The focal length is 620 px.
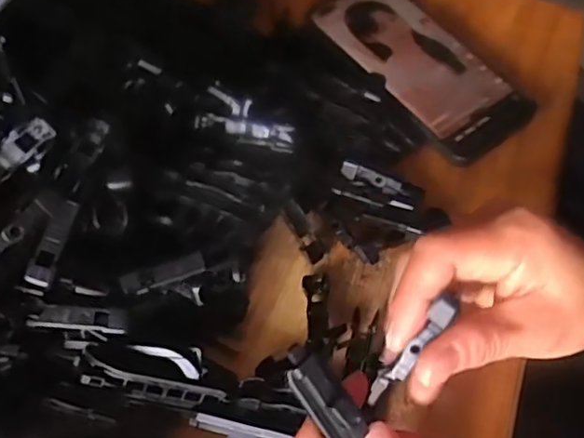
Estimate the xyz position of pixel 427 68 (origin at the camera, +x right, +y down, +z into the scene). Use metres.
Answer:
(0.096, -0.102, 0.428)

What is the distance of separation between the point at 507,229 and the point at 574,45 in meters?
0.278

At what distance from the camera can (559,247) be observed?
0.772ft

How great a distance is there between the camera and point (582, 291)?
23.6 cm

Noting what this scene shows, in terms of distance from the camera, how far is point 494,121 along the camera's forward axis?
404 millimetres

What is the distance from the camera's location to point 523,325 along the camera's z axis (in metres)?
0.236

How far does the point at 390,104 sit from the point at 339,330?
15.9 centimetres

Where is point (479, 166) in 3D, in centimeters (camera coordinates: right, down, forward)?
(12.1, -3.2, 38.9)

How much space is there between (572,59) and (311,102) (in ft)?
0.663

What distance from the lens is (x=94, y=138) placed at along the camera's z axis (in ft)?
0.953

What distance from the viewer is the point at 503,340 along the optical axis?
234mm

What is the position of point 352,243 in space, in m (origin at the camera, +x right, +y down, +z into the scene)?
(0.037, 0.015, 0.358)

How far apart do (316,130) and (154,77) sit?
4.00 inches

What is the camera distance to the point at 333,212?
36.9cm

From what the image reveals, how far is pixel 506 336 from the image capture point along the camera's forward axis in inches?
9.21

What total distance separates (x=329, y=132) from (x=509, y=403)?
18.7cm

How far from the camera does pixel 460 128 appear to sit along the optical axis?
1.315 feet

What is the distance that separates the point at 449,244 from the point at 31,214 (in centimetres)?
17.0
